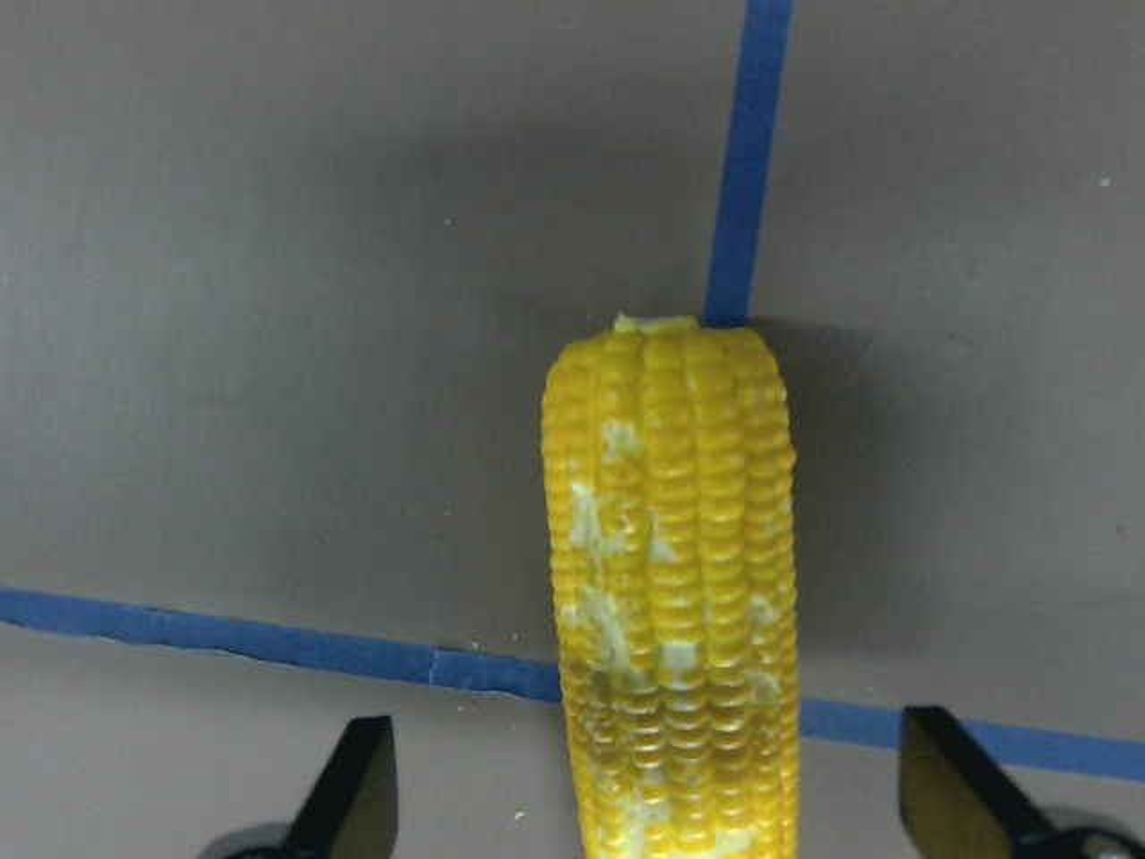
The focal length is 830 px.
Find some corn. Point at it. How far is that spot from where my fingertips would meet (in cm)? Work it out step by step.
Where the fingertips would meet: at (641, 729), depth ≈ 16.0 cm
Corn: at (666, 442), depth ≈ 14.5 cm
Ahead = object depth − fingertip depth = 14.5 − 16.0 = -1.5 cm
Right of the fingertips ≈ 0.3 cm
Down from the fingertips ≈ -5.6 cm
Straight-line distance = √(ahead² + right² + down²) = √((-1.5)² + 0.3² + (-5.6)²) = 5.8 cm
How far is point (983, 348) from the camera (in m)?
0.187
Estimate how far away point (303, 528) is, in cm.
19.9
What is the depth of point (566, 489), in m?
0.157
